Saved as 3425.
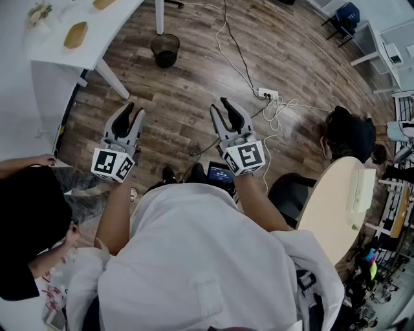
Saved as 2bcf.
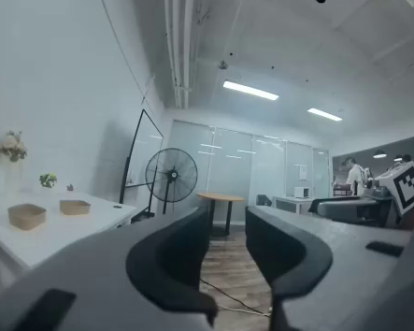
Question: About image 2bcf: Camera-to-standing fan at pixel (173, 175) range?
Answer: Around 216 centimeters.

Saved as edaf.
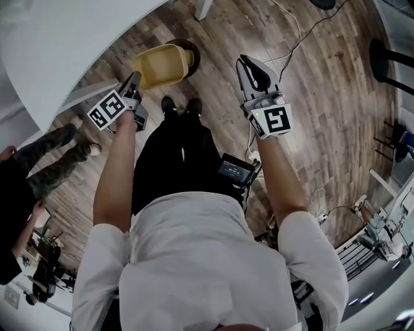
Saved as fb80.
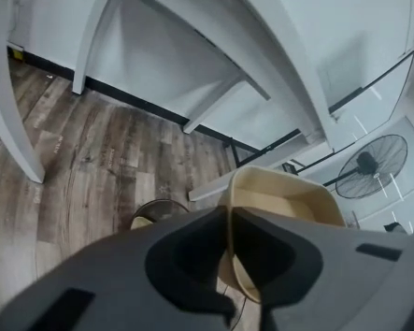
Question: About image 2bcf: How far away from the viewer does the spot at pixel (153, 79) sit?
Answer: Around 226 centimeters.

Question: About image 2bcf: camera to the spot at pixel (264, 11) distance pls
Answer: Around 143 centimeters.

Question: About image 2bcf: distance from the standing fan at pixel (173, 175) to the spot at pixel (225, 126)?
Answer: Around 228 centimeters.

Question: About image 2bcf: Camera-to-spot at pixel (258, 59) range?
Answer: Around 260 centimeters.

